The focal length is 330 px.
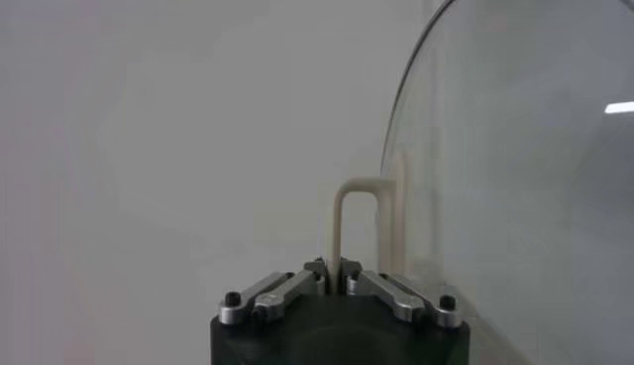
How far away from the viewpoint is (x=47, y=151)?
57.5 centimetres

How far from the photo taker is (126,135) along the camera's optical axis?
22.31 inches

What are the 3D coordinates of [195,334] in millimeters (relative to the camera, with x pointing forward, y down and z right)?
(606, 281, -230)

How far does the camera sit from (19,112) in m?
0.569

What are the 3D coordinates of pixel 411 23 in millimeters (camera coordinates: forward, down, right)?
(534, -264, 153)

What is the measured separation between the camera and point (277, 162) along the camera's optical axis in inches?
22.29

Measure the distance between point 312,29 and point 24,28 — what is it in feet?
1.608

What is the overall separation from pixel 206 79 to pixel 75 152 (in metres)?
0.270

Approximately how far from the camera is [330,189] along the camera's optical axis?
0.570m

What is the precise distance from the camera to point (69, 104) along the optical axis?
56.4 cm

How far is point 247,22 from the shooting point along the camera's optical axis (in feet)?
1.764

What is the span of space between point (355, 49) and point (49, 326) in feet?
2.487

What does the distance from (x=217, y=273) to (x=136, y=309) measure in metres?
0.173

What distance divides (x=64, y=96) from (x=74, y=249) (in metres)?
0.274

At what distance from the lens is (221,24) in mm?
539

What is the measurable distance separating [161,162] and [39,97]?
0.793 ft

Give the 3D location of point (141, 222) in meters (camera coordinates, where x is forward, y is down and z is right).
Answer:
(0.584, 0.070, -0.320)

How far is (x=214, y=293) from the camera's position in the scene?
0.595m
